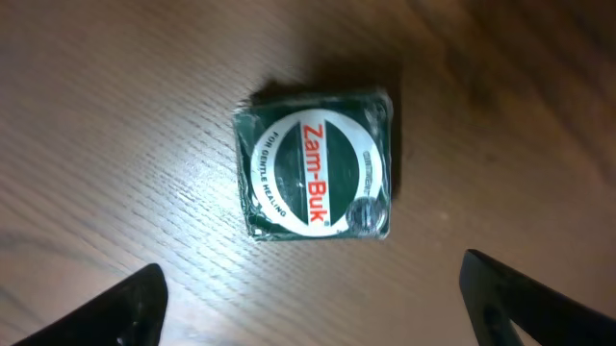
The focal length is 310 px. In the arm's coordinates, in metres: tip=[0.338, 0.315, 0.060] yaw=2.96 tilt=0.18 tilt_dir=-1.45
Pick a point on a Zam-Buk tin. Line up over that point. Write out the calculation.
Zam-Buk tin: at (315, 165)
Going straight down, the gripper lands at: (310, 230)
Offset right in the picture ≈ 0.002 m
Offset up in the picture ≈ 0.029 m
Picture right, in the arm's axes = (cos(yaw), sin(yaw)) = (cos(2.96), sin(2.96)) = (-0.984, 0.181)
Picture up, in the arm's axes = (-sin(yaw), cos(yaw)) = (-0.181, -0.984)
Move = offset right * picture right + offset up * picture up = 0.002 * (-0.984, 0.181) + 0.029 * (-0.181, -0.984) = (-0.007, -0.028) m
Goal = tip + move = (0.338, 0.315) + (-0.007, -0.028) = (0.331, 0.287) m
Distance to move = sqrt((-0.007)^2 + (-0.028)^2) = 0.029 m
Lined up before the move (within 0.02 m)? 0.029 >= 0.02, so no
